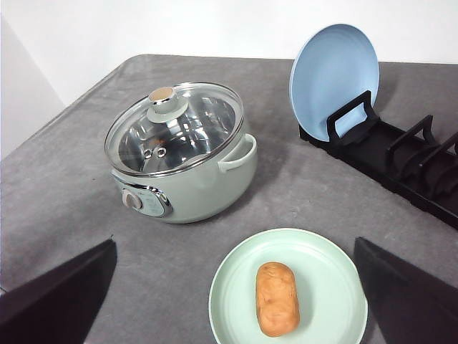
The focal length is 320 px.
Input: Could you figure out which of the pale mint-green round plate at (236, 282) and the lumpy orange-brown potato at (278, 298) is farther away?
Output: the pale mint-green round plate
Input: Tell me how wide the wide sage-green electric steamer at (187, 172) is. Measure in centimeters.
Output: about 22.0 centimeters
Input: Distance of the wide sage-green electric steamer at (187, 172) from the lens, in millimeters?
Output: about 464 millimeters
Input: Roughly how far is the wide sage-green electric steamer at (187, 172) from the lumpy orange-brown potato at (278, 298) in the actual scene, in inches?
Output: about 8.1 inches
